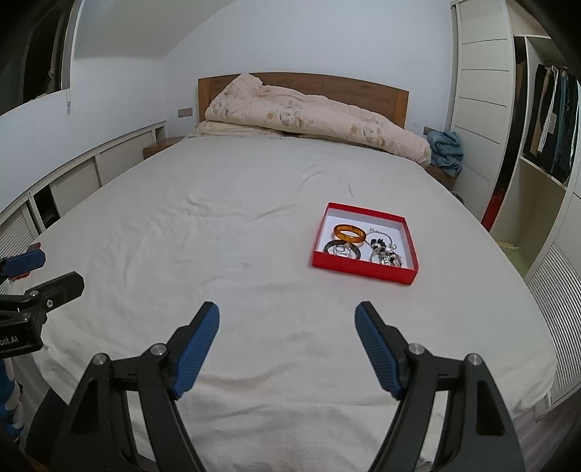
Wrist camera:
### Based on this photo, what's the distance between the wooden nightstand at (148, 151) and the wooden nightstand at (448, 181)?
about 2628 millimetres

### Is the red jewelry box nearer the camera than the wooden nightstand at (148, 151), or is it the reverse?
the red jewelry box

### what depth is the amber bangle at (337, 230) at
about 479 millimetres

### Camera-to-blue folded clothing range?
about 1334 millimetres

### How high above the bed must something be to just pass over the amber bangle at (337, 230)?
about 21 millimetres

